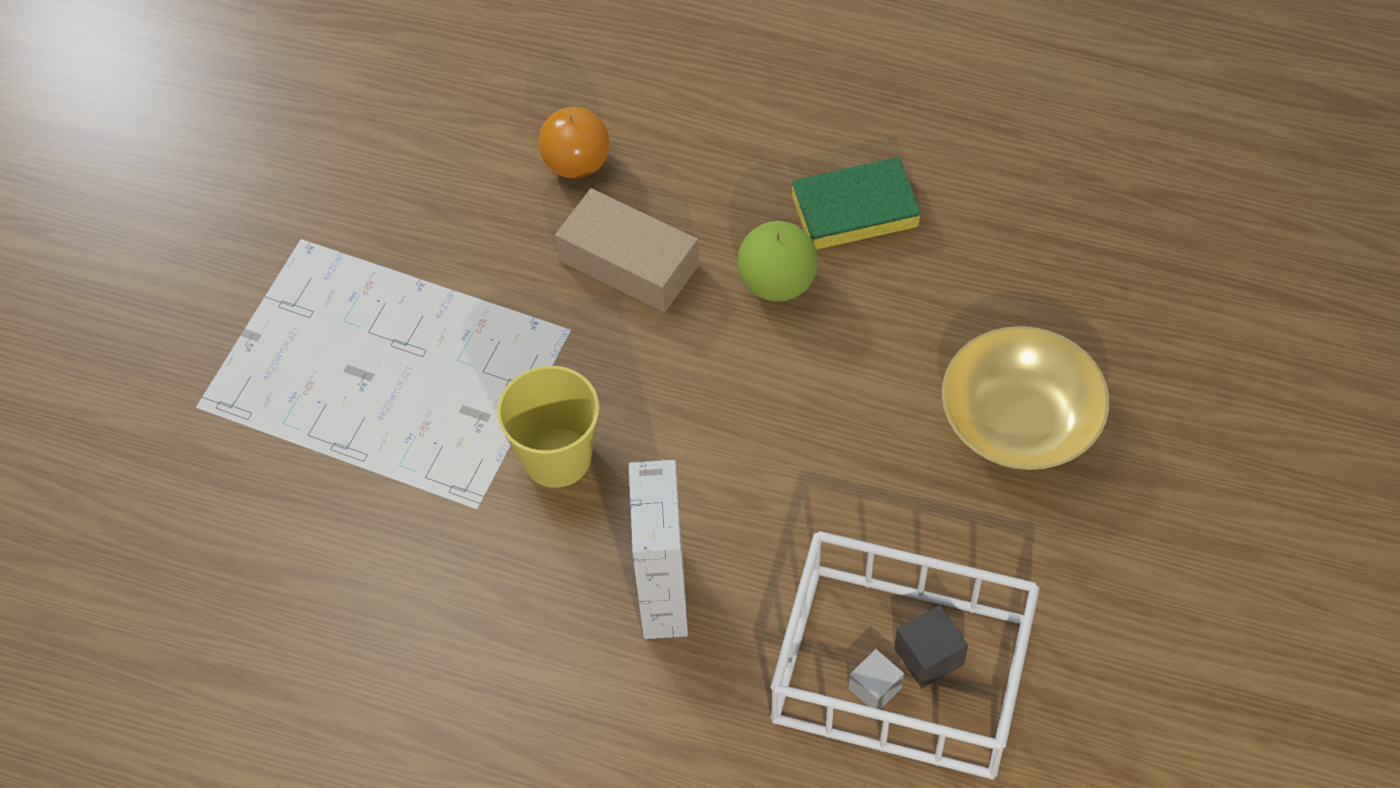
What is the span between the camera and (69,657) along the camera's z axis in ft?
5.663

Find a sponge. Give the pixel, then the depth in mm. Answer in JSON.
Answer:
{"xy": [856, 203], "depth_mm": 1927}

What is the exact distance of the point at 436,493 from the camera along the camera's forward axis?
5.906ft

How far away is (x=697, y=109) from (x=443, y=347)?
14.88 inches

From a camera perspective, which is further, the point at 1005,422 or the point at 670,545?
the point at 1005,422

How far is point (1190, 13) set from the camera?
2.073m

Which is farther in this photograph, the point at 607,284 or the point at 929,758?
the point at 607,284

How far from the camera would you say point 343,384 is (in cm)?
186.4

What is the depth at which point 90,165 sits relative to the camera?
2.010 meters

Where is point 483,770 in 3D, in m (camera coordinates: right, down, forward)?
(-0.184, 0.320, 1.661)

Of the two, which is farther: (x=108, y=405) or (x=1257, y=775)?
(x=108, y=405)

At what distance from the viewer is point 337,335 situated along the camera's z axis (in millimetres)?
1893

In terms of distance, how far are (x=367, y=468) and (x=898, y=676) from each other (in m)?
0.531

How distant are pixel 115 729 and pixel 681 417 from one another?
0.576 m

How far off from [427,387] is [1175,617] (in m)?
0.722

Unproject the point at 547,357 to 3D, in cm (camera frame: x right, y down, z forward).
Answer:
(-14.6, -3.5, 187.3)

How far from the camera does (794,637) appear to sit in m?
1.707

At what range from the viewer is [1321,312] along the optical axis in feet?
6.152

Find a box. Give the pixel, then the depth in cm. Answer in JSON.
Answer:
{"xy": [627, 249], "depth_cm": 188.1}
